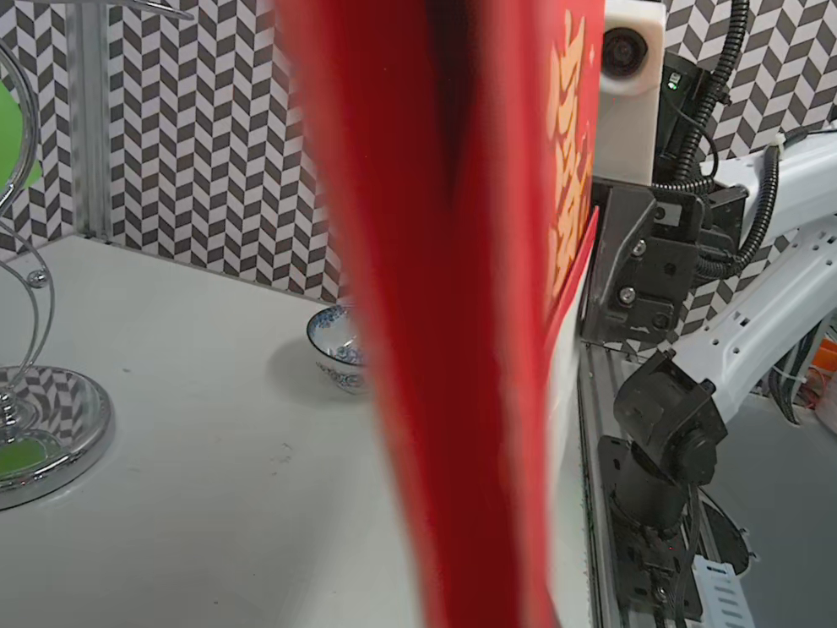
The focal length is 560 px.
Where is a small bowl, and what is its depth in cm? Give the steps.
Position in the image: (342, 366)
Endpoints: (324, 309), (351, 393)
Apparent size = √((351 − 324)² + (393 − 309)²) = 88 px
True size ≈ 9.7 cm
Distance from the camera = focal length × true size / apparent size = 560 × 9.7 / 88 = 61.7 cm
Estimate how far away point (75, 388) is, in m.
0.49
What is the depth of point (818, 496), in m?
0.63
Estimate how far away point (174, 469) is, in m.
0.47
